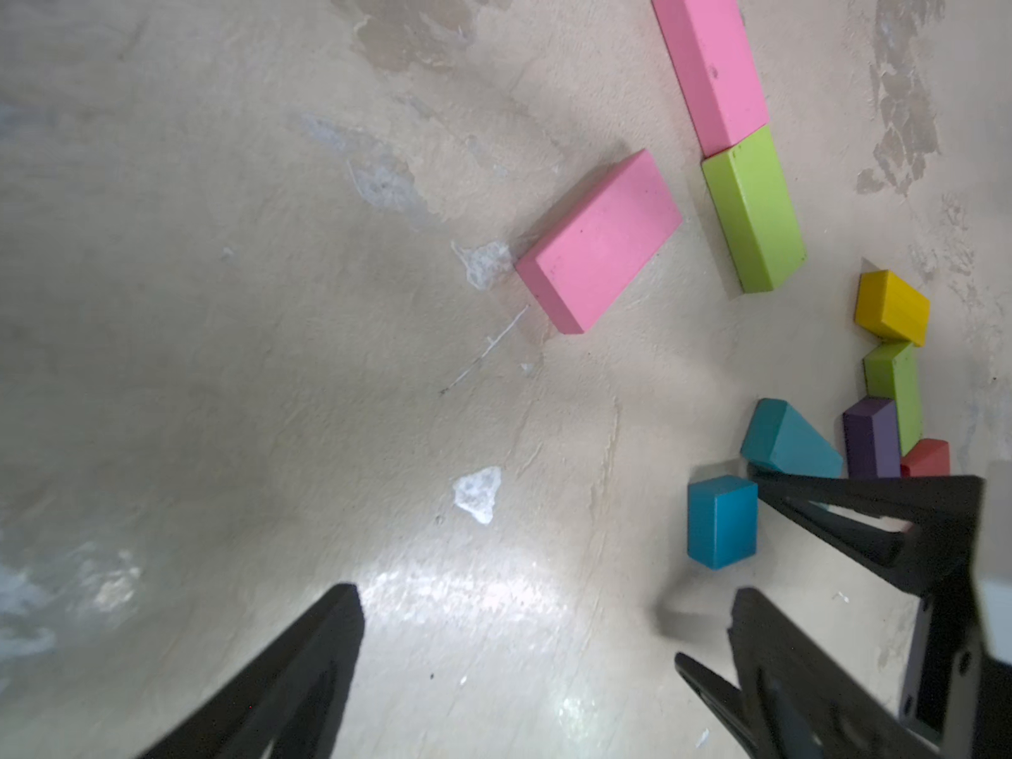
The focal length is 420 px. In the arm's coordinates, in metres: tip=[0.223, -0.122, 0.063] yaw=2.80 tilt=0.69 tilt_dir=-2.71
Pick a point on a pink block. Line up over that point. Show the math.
Pink block: at (589, 257)
Going straight down, the gripper lands at: (477, 537)
Error right in the picture ≈ 0.031 m
Error up in the picture ≈ 0.084 m
Picture right, in the arm's axes = (cos(yaw), sin(yaw)) = (cos(2.80), sin(2.80)) = (-0.942, 0.335)
Picture up, in the arm's axes = (-sin(yaw), cos(yaw)) = (-0.335, -0.942)
Move = error right * picture right + error up * picture up = 0.031 * (-0.942, 0.335) + 0.084 * (-0.335, -0.942) = (-0.057, -0.069) m
Goal = tip + move = (0.223, -0.122) + (-0.057, -0.069) = (0.166, -0.191) m
Length of the move = sqrt((-0.057)^2 + (-0.069)^2) = 0.089 m
Already lined up (within 0.02 m)? 0.089 >= 0.02, so no
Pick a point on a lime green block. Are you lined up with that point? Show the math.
Lime green block: at (745, 178)
Going straight down, the gripper lands at: (477, 537)
Error right in the picture ≈ 0.105 m
Error up in the picture ≈ 0.121 m
Picture right, in the arm's axes = (cos(yaw), sin(yaw)) = (cos(2.80), sin(2.80)) = (-0.942, 0.335)
Picture up, in the arm's axes = (-sin(yaw), cos(yaw)) = (-0.335, -0.942)
Move = error right * picture right + error up * picture up = 0.105 * (-0.942, 0.335) + 0.121 * (-0.335, -0.942) = (-0.139, -0.079) m
Goal = tip + move = (0.223, -0.122) + (-0.139, -0.079) = (0.084, -0.201) m
Length of the move = sqrt((-0.139)^2 + (-0.079)^2) = 0.160 m
Lined up (within 0.02 m)? 0.160 >= 0.02, so no
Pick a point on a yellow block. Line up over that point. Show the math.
Yellow block: at (893, 309)
Going straight down, the gripper lands at: (477, 537)
Error right in the picture ≈ 0.240 m
Error up in the picture ≈ 0.080 m
Picture right, in the arm's axes = (cos(yaw), sin(yaw)) = (cos(2.80), sin(2.80)) = (-0.942, 0.335)
Picture up, in the arm's axes = (-sin(yaw), cos(yaw)) = (-0.335, -0.942)
Move = error right * picture right + error up * picture up = 0.240 * (-0.942, 0.335) + 0.080 * (-0.335, -0.942) = (-0.253, 0.005) m
Goal = tip + move = (0.223, -0.122) + (-0.253, 0.005) = (-0.030, -0.117) m
Length of the move = sqrt((-0.253)^2 + 0.005^2) = 0.253 m
Already lined up (within 0.02 m)? 0.253 >= 0.02, so no
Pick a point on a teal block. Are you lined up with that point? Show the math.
Teal block: at (783, 444)
Going straight down, the gripper lands at: (477, 537)
Error right in the picture ≈ 0.139 m
Error up in the picture ≈ 0.018 m
Picture right, in the arm's axes = (cos(yaw), sin(yaw)) = (cos(2.80), sin(2.80)) = (-0.942, 0.335)
Picture up, in the arm's axes = (-sin(yaw), cos(yaw)) = (-0.335, -0.942)
Move = error right * picture right + error up * picture up = 0.139 * (-0.942, 0.335) + 0.018 * (-0.335, -0.942) = (-0.137, 0.030) m
Goal = tip + move = (0.223, -0.122) + (-0.137, 0.030) = (0.086, -0.092) m
Length of the move = sqrt((-0.137)^2 + 0.030^2) = 0.140 m
Lined up (within 0.02 m)? 0.140 >= 0.02, so no
